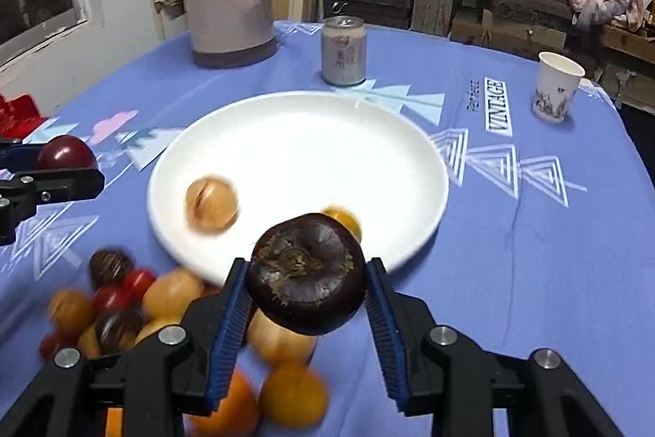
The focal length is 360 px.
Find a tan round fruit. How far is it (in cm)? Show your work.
Position in the image: (212, 203)
Edge pixels: (211, 175), (211, 235)
Span in pixels = 235 - 175 = 60 px
Physical span ≈ 4.8 cm
Distance from the camera = focal length * physical span / span in pixels = 360 * 4.8 / 60 = 28.8 cm
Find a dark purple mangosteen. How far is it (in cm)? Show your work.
Position in the image: (309, 274)
Edge pixels: (267, 231), (350, 318)
Span in pixels = sqrt((350 - 267)^2 + (318 - 231)^2) = 120 px
Physical span ≈ 3.9 cm
Distance from the camera = focal length * physical span / span in pixels = 360 * 3.9 / 120 = 11.7 cm
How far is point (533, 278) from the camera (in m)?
0.24
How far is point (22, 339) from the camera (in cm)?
20.1
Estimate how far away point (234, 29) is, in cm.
54.0
